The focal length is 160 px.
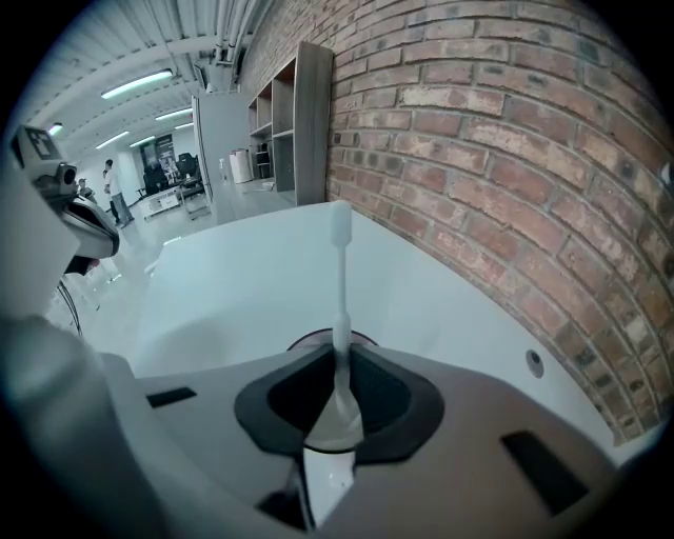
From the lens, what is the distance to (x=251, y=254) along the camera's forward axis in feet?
1.042

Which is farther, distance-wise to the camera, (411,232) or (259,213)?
(259,213)

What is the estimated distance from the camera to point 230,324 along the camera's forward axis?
0.195 metres

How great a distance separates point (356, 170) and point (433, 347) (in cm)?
50.6

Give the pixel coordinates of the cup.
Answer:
[311, 340]

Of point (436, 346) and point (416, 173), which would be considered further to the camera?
point (416, 173)

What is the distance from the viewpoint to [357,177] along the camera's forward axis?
46.7 centimetres

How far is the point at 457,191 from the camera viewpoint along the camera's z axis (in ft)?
0.845

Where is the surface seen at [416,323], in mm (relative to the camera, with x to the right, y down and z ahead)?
(113, 82, 220)

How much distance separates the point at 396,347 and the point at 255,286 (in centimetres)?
23.8

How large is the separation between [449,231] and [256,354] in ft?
1.343

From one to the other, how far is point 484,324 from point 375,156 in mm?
468

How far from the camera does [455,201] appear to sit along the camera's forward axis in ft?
0.884

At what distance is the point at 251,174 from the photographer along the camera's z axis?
0.953 m

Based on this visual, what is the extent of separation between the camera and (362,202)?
49.0 cm

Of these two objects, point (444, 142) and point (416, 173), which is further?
point (416, 173)

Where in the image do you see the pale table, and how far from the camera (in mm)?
[243, 283], 254 mm

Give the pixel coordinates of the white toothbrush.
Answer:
(340,277)

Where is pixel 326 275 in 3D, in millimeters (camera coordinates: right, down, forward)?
(-25, 12, 287)

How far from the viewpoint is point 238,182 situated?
36.14 inches
